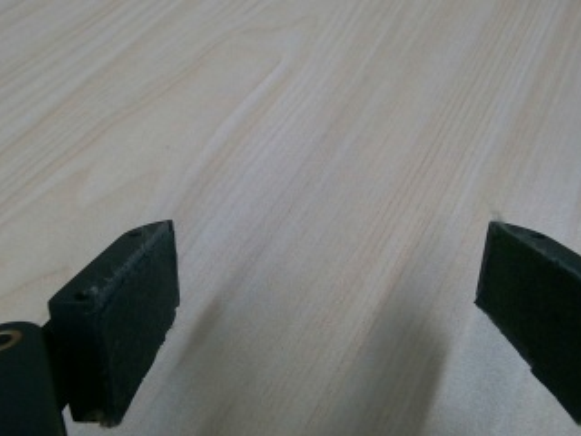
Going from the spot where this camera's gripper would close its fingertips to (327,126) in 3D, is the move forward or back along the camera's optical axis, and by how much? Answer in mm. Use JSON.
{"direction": "forward", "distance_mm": 36}

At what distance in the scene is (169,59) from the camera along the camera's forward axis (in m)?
0.165

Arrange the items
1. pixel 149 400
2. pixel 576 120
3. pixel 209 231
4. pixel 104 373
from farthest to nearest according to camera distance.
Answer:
pixel 576 120, pixel 209 231, pixel 149 400, pixel 104 373

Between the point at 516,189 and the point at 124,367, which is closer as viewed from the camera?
the point at 124,367

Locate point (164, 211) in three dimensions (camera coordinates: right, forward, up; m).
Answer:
(-0.042, 0.132, 0.002)

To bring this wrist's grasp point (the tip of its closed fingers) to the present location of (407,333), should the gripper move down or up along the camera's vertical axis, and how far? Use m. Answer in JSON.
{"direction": "down", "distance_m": 0.026}

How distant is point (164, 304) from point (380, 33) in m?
0.150

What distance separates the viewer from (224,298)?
118mm

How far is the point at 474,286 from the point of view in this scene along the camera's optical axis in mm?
121

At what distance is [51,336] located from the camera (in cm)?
6.4

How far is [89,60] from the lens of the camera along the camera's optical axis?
16.4 cm

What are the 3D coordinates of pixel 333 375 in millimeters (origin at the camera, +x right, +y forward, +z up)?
(12, 109, -44)

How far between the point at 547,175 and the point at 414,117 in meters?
0.052

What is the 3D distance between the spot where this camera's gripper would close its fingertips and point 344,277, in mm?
15

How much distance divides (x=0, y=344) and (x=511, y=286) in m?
0.096

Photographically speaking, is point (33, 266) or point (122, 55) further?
point (122, 55)

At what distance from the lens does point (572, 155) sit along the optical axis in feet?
0.473

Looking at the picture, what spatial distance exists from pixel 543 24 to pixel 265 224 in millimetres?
163

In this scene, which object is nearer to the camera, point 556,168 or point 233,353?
point 233,353

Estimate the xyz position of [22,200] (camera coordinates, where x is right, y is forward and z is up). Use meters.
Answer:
(-0.090, 0.133, 0.006)

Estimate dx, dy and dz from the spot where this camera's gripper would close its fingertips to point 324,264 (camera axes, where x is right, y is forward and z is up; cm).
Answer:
(0.0, 1.0, -0.7)

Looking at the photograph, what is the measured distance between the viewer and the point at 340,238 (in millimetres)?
128

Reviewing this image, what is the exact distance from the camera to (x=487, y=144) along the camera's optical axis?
5.76 inches

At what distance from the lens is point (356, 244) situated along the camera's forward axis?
12.7 centimetres

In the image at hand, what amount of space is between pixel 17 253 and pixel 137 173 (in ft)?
0.146

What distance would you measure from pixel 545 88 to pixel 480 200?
6.8 centimetres

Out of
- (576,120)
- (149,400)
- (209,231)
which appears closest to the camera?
(149,400)
